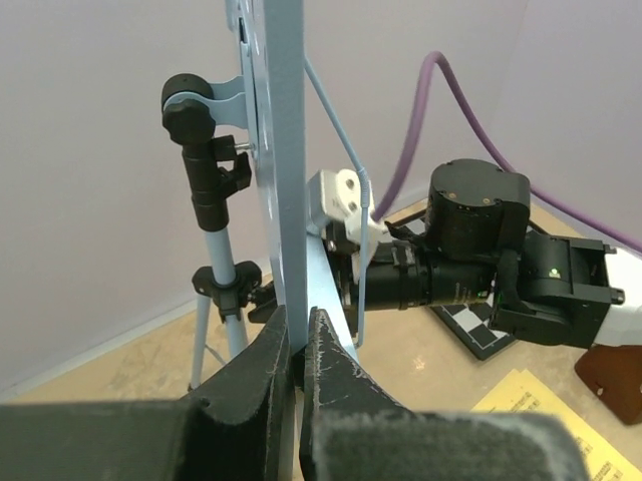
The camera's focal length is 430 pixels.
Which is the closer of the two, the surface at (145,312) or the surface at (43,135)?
Going with the surface at (43,135).
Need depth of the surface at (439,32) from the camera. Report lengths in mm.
I'd say 738 millimetres.
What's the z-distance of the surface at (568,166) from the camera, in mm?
Around 870 millimetres.
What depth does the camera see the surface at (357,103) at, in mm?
Somewhere near 731 millimetres.
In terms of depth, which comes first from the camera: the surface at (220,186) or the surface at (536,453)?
The surface at (536,453), I think.
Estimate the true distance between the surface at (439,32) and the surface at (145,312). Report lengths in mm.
My estimate is 696 millimetres.
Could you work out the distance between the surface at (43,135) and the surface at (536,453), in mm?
594 millimetres
